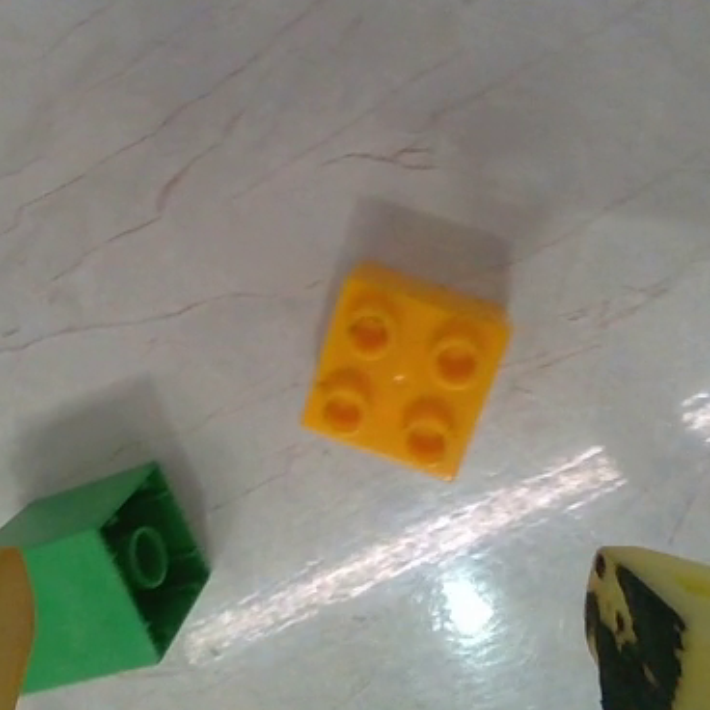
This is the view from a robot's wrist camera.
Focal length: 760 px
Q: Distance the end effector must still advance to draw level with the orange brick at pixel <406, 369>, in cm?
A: 5.2 centimeters
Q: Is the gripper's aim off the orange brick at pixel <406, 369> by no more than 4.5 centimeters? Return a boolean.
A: true
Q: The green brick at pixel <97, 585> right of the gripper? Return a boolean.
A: false
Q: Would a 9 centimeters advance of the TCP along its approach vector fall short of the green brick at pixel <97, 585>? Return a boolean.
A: false
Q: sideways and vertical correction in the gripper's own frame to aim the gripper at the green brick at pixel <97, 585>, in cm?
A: left 4.1 centimeters / down 4.5 centimeters
